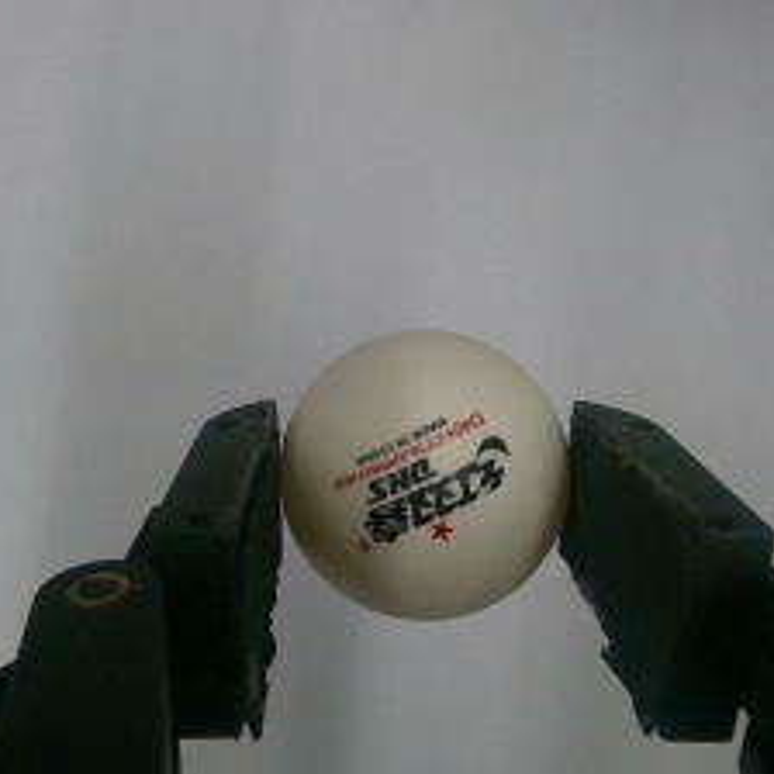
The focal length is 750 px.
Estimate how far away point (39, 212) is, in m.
0.256
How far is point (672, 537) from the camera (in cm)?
6.7
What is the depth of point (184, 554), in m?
0.068
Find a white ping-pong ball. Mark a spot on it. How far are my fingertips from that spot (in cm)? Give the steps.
Where the fingertips would meet: pixel (423, 464), depth ≈ 11.4 cm
White ping-pong ball: pixel (423, 478), depth ≈ 7.8 cm
Ahead = object depth − fingertip depth = 7.8 − 11.4 = -3.6 cm
Right of the fingertips ≈ -0.3 cm
Down from the fingertips ≈ -0.1 cm
Straight-line distance = √(ahead² + right² + down²) = √((-3.6)² + (-0.3)² + (-0.1)²) = 3.6 cm
